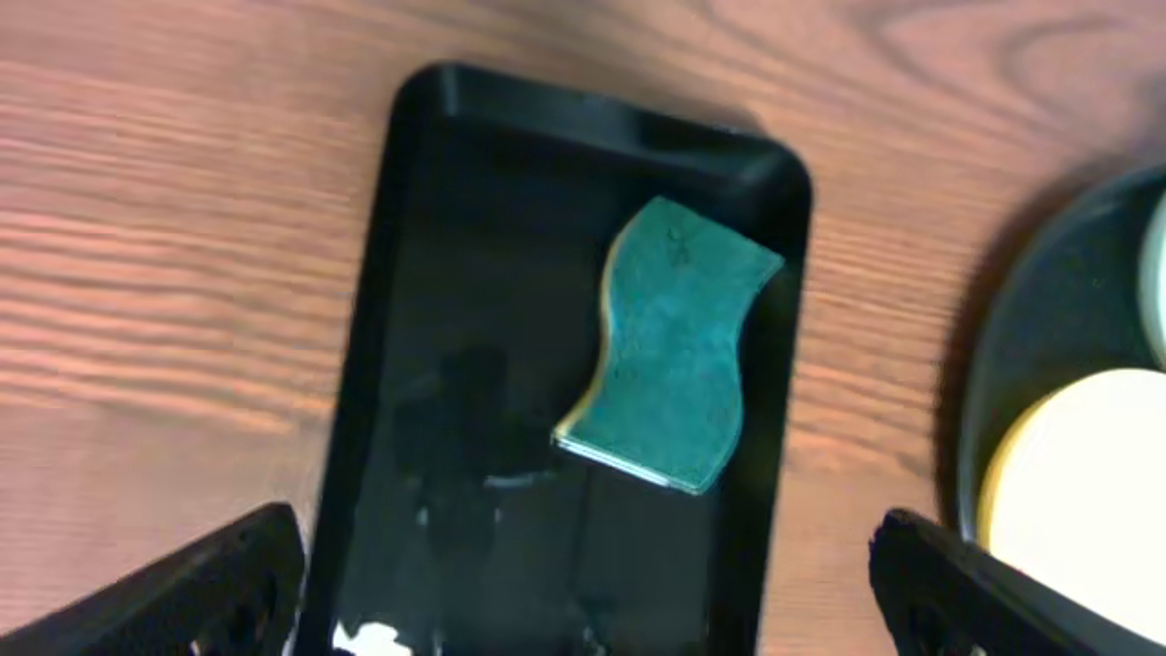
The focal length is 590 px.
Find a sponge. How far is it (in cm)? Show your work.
Pixel: (673, 347)
Edges: (634, 474), (712, 221)
Span in pixels = √((712 − 634)² + (474 − 221)²) = 265 px
True span ≈ 11.7 cm
Distance from the camera = focal length × true span ÷ span in pixels = 590 × 11.7 ÷ 265 = 26.0 cm
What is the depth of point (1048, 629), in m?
0.06
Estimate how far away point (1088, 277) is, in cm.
34.0
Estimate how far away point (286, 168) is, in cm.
26.3
